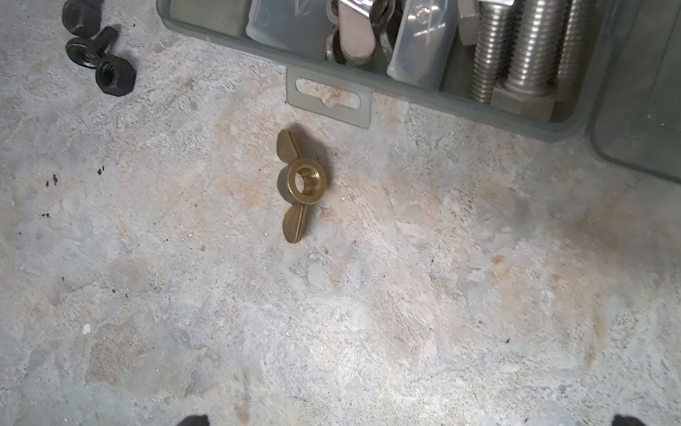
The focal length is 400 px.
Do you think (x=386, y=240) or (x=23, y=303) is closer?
(x=386, y=240)

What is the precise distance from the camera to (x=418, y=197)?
201 millimetres

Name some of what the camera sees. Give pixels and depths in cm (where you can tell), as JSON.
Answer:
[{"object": "brass wing nut", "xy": [298, 183], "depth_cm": 23.0}, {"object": "translucent smoky-grey plastic organizer box", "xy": [199, 27]}]

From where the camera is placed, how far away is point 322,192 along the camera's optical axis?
217mm

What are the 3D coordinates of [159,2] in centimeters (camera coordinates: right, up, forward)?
(-8.4, 9.4, 20.9)

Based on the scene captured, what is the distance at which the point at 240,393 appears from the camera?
0.847 feet

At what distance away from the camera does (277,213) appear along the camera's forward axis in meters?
0.24

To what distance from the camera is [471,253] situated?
0.19m

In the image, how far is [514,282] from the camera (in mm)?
179

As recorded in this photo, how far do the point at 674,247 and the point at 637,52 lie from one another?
0.257 feet

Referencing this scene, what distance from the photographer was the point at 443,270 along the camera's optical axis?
196 millimetres

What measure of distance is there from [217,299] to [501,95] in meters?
0.20

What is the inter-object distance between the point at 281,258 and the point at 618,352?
0.580ft

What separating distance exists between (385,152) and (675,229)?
0.445 feet

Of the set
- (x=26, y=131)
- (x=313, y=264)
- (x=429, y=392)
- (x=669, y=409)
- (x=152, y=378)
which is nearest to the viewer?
(x=669, y=409)

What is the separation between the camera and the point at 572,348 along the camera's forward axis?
167mm

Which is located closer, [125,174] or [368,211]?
[368,211]

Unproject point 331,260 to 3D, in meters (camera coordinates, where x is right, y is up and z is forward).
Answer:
(-0.003, -0.025, 0.226)
